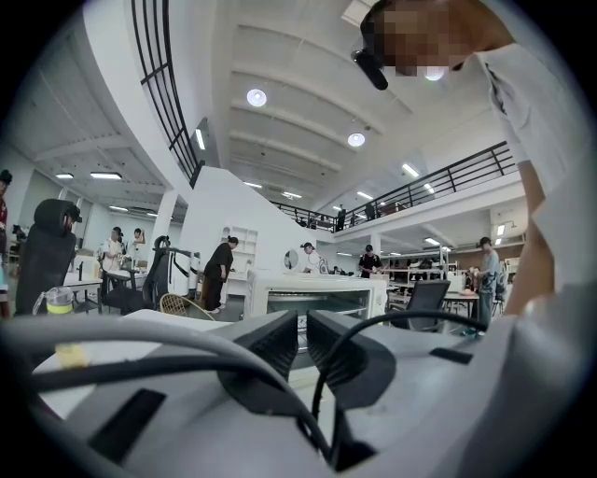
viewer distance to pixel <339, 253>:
6.42 meters.
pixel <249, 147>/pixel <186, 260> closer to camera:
Pixel <186, 260>.
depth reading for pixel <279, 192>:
6.49 meters.
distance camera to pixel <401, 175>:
4.37 meters.
